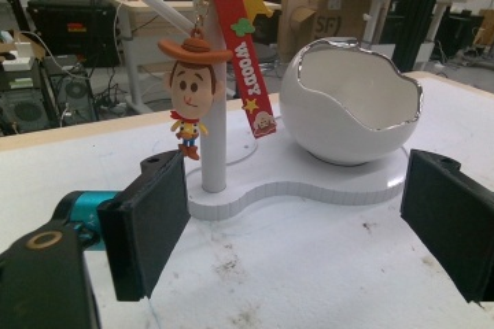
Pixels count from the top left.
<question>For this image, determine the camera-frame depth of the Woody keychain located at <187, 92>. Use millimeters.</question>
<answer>170 millimeters</answer>
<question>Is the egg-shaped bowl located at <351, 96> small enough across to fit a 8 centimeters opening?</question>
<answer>no</answer>
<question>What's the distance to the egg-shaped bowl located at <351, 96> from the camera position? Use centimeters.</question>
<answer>34 centimeters</answer>
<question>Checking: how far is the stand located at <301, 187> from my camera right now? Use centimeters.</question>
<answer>27 centimeters</answer>
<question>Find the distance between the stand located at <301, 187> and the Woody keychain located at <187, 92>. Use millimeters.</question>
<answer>141 millimeters</answer>
